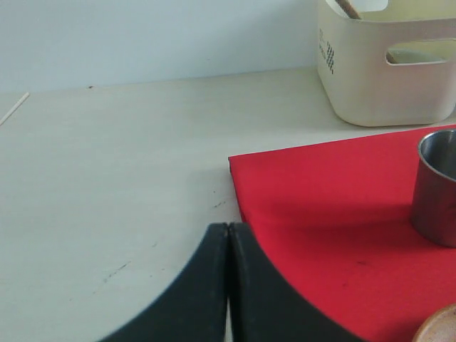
need to line the fingers up with the red cloth located at <328, 214>, which way, left or right?
Answer: Right.
Work out how far the gripper fingertips are from the steel cup located at <437, 187>.
Answer: 0.222 m.
How much does the wrist need to advance for the fingertips to be even with the red cloth located at <328, 214>?
Answer: 0.196 m.
